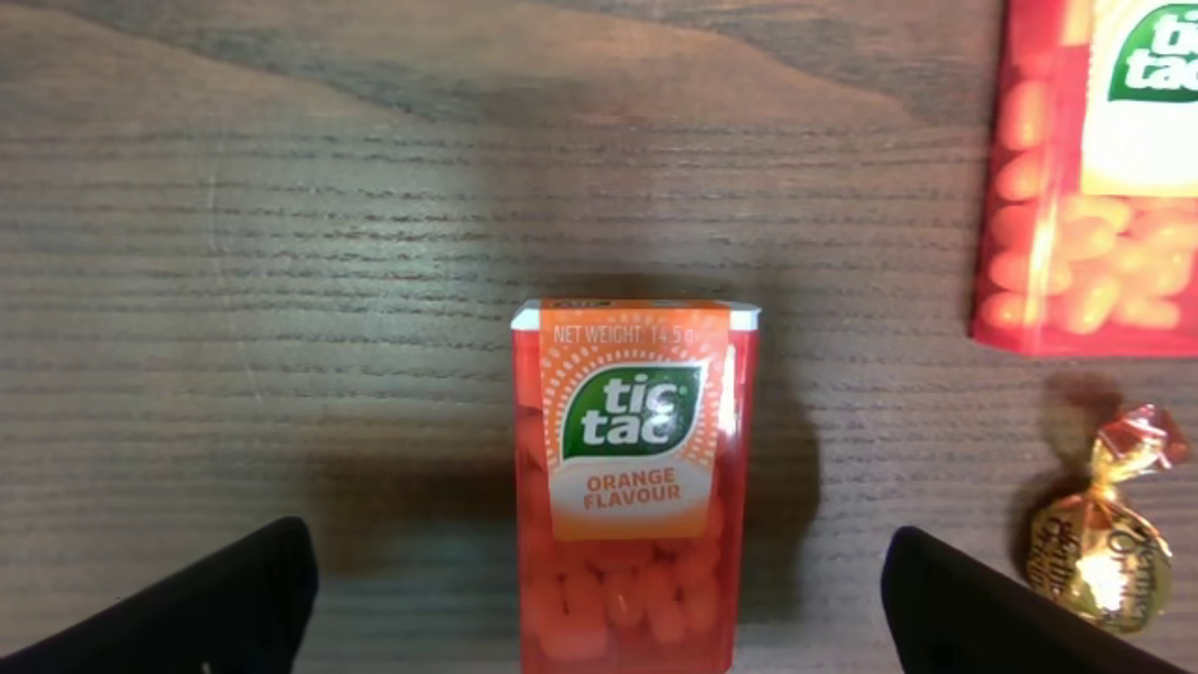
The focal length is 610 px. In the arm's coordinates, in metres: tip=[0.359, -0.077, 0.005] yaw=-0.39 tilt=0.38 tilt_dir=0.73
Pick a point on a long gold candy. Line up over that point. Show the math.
Long gold candy: pixel (1099, 555)
Spot straight below the gripper: (587, 562)
Offset right in the picture ≈ 0.094 m
Offset up in the picture ≈ -0.006 m
Picture right, in the arm's axes = (cos(yaw), sin(yaw)) = (cos(-0.39), sin(-0.39)) = (0.925, -0.380)
Picture up, in the arm's axes = (-sin(yaw), cos(yaw)) = (0.380, 0.925)
Move = offset right × picture right + offset up × picture up = 0.094 × (0.925, -0.380) + (-0.006) × (0.380, 0.925) = (0.085, -0.041) m
New position = tip + move = (0.359, -0.077) + (0.085, -0.041) = (0.444, -0.118) m
Distance to move = √(0.085² + (-0.041)²) = 0.094 m
Lined up to begin with (within 0.02 m)? 0.094 ≥ 0.02, so no
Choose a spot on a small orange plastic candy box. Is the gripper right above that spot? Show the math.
Small orange plastic candy box: pixel (633, 367)
Spot straight below the gripper: (587, 562)
Offset right in the picture ≈ 0.006 m
Offset up in the picture ≈ 0.032 m
Picture right, in the arm's axes = (cos(yaw), sin(yaw)) = (cos(-0.39), sin(-0.39)) = (0.925, -0.380)
Picture up, in the arm's axes = (-sin(yaw), cos(yaw)) = (0.380, 0.925)
Move = offset right × picture right + offset up × picture up = 0.006 × (0.925, -0.380) + 0.032 × (0.380, 0.925) = (0.018, 0.027) m
New position = tip + move = (0.359, -0.077) + (0.018, 0.027) = (0.377, -0.050) m
Distance to move = √(0.018² + 0.027²) = 0.032 m
Lined up (within 0.02 m)? 0.032 ≥ 0.02, so no
